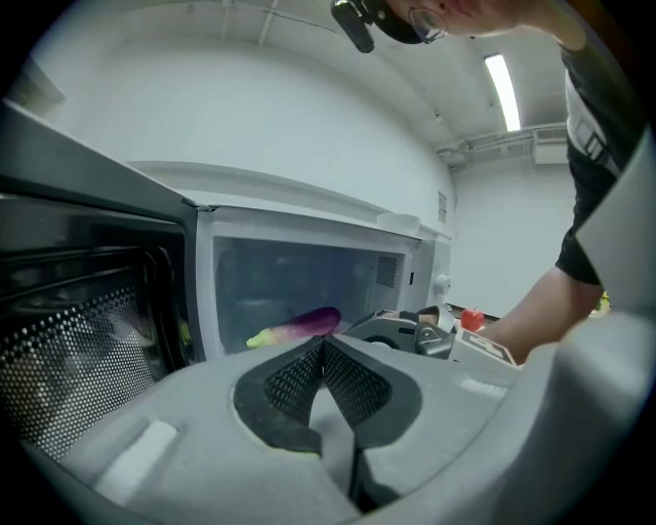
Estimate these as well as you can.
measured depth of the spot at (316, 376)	3.5in
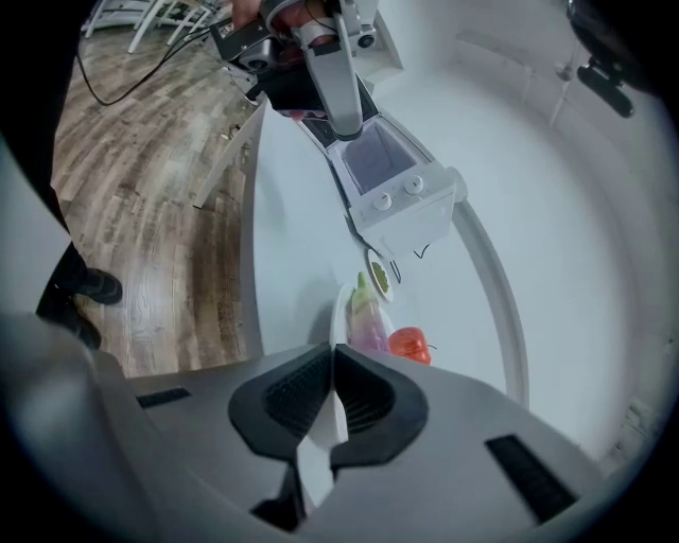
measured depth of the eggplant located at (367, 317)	6.0in
